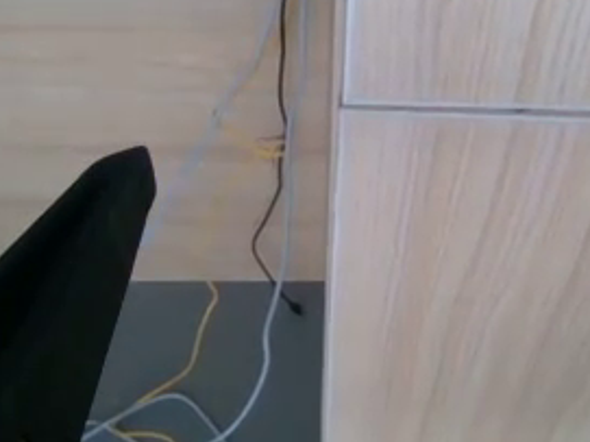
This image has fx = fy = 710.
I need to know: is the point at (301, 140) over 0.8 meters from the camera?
Yes

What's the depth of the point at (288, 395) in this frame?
Around 1.134 meters

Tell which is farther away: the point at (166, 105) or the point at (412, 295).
The point at (166, 105)

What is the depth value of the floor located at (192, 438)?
Around 1.105 meters

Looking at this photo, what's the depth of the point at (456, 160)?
Around 0.387 meters

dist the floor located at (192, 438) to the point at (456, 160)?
Around 0.832 meters

